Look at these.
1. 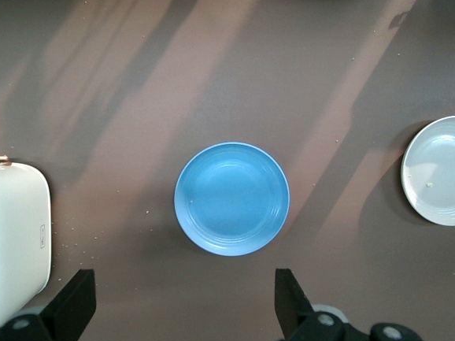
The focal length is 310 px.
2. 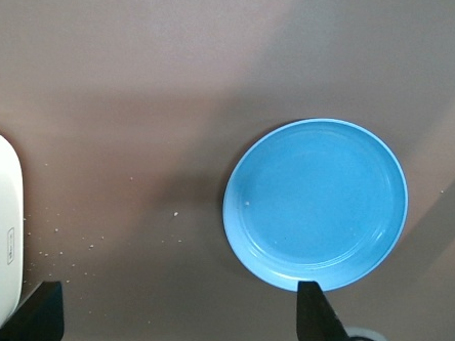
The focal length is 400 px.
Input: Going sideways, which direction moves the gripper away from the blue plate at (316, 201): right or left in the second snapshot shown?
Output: Left.
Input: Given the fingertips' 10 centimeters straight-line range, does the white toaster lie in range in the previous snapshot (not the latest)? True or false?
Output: False.
